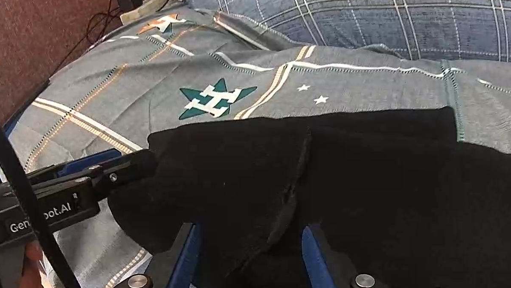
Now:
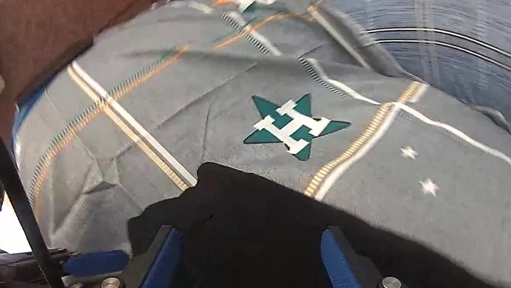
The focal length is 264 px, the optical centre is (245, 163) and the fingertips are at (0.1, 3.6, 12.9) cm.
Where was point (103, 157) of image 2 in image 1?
[75, 150]
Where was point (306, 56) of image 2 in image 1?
[215, 51]
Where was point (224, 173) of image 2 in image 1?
[167, 134]
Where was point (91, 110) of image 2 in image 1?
[59, 122]
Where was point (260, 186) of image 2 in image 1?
[194, 130]
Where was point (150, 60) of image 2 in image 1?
[99, 79]
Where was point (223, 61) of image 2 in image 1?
[153, 69]
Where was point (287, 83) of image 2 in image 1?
[205, 74]
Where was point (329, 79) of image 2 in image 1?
[237, 64]
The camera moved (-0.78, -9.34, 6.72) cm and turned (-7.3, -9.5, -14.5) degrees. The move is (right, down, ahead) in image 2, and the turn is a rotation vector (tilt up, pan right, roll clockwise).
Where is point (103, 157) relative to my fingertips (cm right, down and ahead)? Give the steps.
Same point in image 1: (75, 150)
Lens distortion: too large to triangulate
Depth ≈ 23.6 cm
Right of the camera ≈ -14.2 cm
Down from the camera ≈ -0.5 cm
From the fingertips = (right, down, depth) − fingertips = (-14.2, -0.5, 23.6) − (0.1, 3.6, 12.9) = (-14.3, -4.1, 10.7) cm
Between the fingers? no
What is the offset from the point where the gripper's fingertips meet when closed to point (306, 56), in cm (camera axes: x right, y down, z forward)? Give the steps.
Same point in image 1: (215, 51)
Lens distortion: small
Corrected for the turn = (215, 51) rotated by (7.3, 9.5, 14.5) degrees = (293, 10)
Parallax in y = 10 − 56 = -46 px
Pixels from centre = 10 − 163 = -153 px
Depth = (focal length × move down − pixels from centre × move ahead) ÷ parallax = (264 × (-9.34) − (-153) × 6.72) ÷ (-46) = (-2465.76 − (-1028.16)) ÷ (-46) = -1437.6 ÷ (-46) = 31.3 cm
Right of the camera ≈ 7.7 cm
Down from the camera ≈ -13.7 cm
From the fingertips = (right, down, depth) − fingertips = (7.7, -13.7, 31.3) − (0.1, 3.6, 12.9) = (7.6, -17.3, 18.4) cm
Between the fingers? no
